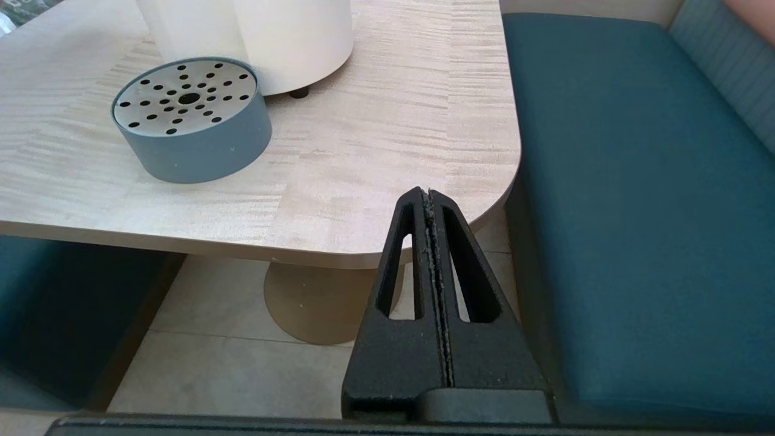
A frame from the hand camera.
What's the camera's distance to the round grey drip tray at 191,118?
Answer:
~31.5 centimeters
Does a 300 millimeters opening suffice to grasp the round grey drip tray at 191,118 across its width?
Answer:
yes
